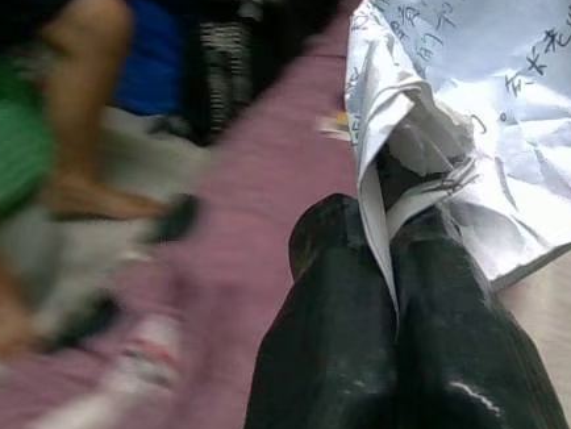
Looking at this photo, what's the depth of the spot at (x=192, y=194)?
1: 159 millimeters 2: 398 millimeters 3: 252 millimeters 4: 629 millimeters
4: 629 millimeters

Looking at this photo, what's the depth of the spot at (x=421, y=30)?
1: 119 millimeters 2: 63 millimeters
1: 119 millimeters

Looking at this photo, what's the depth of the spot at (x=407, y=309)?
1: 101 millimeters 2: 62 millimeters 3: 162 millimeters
2: 62 millimeters

